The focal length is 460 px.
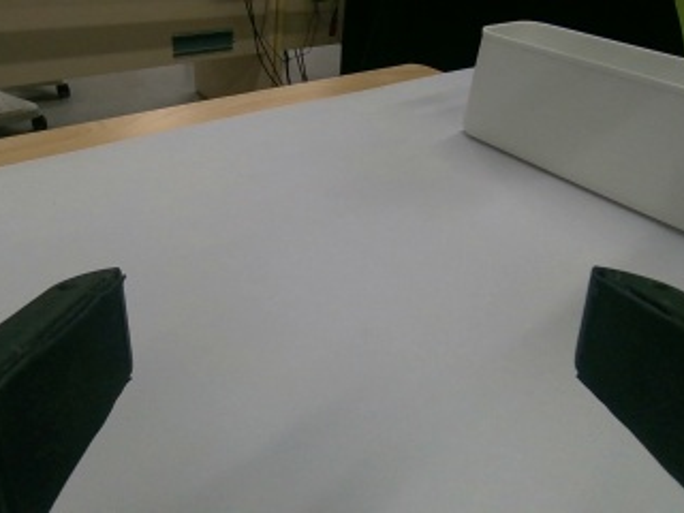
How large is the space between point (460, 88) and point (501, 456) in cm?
48.7

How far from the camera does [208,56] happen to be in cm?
145.7

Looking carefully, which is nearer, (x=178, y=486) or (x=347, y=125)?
(x=178, y=486)

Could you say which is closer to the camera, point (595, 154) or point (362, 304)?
point (362, 304)

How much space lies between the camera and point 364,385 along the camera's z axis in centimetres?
21.2

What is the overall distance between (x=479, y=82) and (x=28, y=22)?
3.958 ft

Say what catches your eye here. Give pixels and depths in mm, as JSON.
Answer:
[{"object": "bin", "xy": [620, 129], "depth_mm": 358}]

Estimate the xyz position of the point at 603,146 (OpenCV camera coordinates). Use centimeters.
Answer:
(19.9, -8.4, 37.0)

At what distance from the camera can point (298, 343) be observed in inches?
8.92

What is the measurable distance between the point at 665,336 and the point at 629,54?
1.400ft

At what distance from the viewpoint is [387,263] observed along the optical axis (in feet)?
0.938

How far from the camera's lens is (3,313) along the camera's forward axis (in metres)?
0.212

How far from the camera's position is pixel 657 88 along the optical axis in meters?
0.333

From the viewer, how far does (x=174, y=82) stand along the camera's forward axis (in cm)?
208.6

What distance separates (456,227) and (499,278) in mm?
54

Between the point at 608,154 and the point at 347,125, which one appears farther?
the point at 347,125

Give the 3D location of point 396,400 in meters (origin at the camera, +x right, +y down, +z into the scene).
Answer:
(0.024, 0.064, 0.209)

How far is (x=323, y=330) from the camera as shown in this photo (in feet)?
0.771
